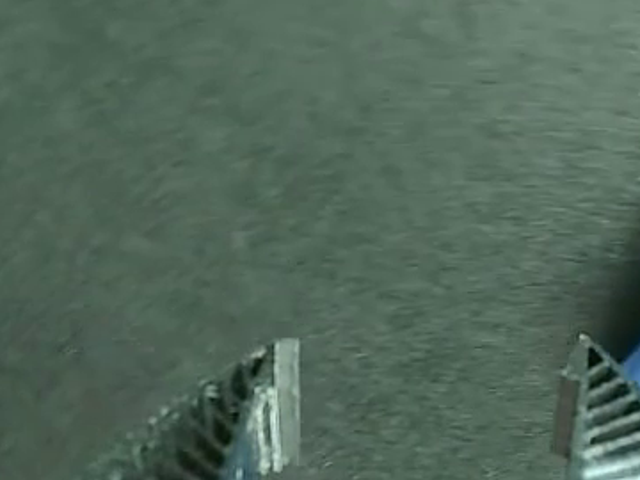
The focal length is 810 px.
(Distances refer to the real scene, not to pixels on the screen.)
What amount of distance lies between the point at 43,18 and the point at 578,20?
0.467 feet

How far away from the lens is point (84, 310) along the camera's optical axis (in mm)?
252

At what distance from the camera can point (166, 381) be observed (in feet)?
0.848

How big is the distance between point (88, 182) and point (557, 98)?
0.439ft

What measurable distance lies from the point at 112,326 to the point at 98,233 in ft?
0.100

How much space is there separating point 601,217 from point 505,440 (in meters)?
0.080

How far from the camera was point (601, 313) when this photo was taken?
238 mm

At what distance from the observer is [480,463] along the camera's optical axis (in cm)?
26.1

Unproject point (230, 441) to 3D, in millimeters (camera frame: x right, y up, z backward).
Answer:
(-12, -27, -109)

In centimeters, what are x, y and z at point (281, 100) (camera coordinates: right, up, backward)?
(-1.0, 3.8, -22.3)

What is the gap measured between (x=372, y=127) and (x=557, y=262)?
0.067 metres

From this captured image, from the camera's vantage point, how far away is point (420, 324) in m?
0.244

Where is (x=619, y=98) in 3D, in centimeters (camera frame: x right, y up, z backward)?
(8.0, 3.8, -21.3)

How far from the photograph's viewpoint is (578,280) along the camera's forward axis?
23.4cm

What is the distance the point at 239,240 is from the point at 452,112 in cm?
7.2

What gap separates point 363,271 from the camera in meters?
0.239

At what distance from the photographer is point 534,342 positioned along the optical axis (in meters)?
0.243

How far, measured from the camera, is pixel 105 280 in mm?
248
